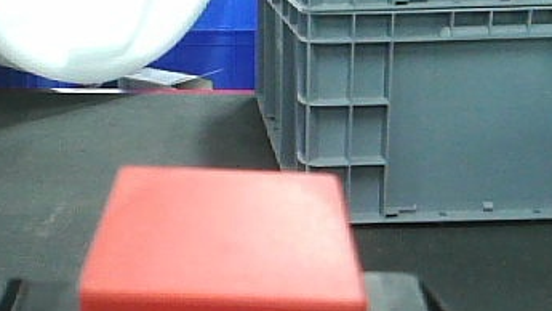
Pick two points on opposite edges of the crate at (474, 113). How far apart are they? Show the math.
Physical size ≈ 22.3 cm
Edges: (468, 219), (480, 9)
Apparent size = √((480 - 468)² + (219 - 9)²) = 210 px
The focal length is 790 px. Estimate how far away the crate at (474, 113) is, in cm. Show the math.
Depth = focal length × physical size / apparent size = 790 × 22.3 / 210 = 83.9 cm
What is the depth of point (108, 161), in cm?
108.9
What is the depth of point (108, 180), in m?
1.014
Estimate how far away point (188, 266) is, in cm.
9.0
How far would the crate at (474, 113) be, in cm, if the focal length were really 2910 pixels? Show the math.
Depth = focal length × physical size / apparent size = 2910 × 22.3 / 210 = 309.0 cm
